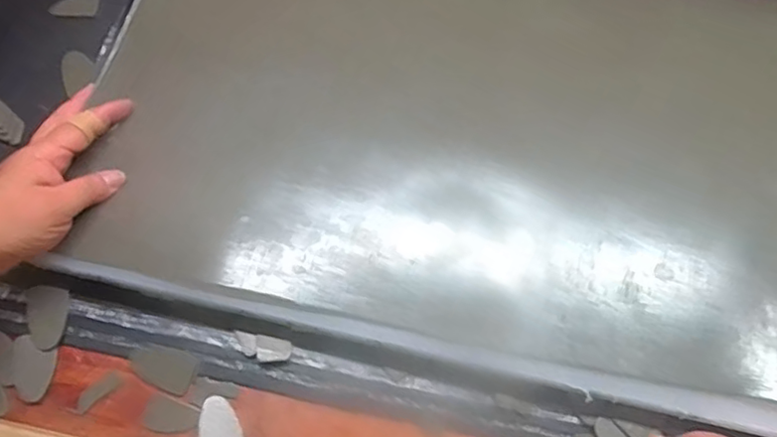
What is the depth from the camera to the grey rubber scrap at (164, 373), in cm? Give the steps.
Edges: (131, 354), (195, 379)
Real size across the view ≈ 4.8 cm
Size in the image = √((195 − 131)² + (379 − 354)²) = 69 px
Focal length ≈ 600 px
Depth = focal length × real size ÷ size in the image = 600 × 4.8 ÷ 69 = 41.7 cm
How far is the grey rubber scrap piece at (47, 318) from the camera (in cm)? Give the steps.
Edges: (47, 285), (47, 350)
Real size across the view ≈ 4.6 cm
Size in the image = 350 − 285 = 65 px
Depth = focal length × real size ÷ size in the image = 600 × 4.6 ÷ 65 = 42.5 cm
